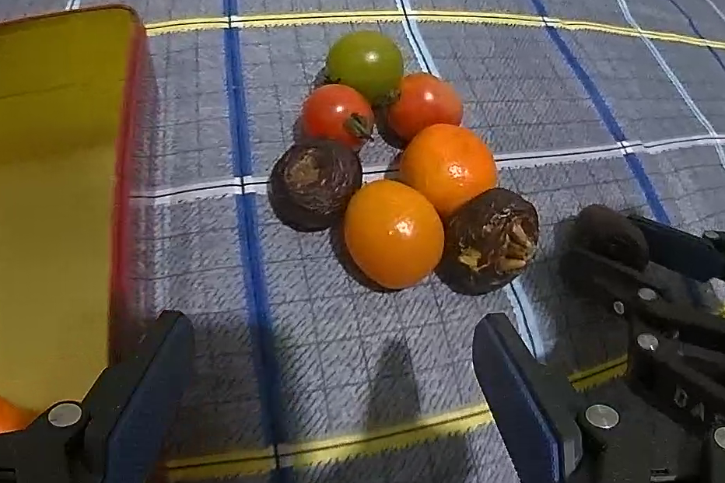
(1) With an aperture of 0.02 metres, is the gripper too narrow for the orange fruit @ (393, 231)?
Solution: yes
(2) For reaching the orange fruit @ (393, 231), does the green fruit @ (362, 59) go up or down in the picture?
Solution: down
